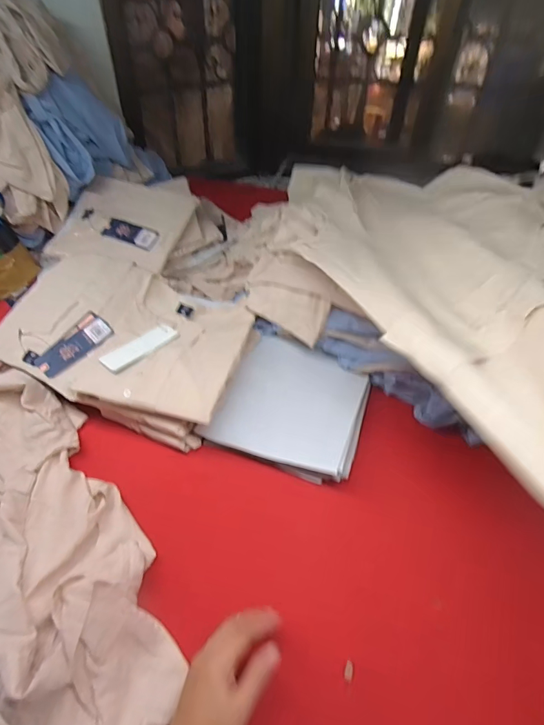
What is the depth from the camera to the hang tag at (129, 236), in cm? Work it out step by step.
Edge pixels: (106, 226), (156, 242)
Real size across the view ≈ 10.1 cm
Size in pixels = sqrt((156 - 106)^2 + (242 - 226)^2) = 52 px
Focal length ≈ 400 px
Distance from the camera = focal length * real size / size in pixels = 400 * 10.1 / 52 = 77.7 cm
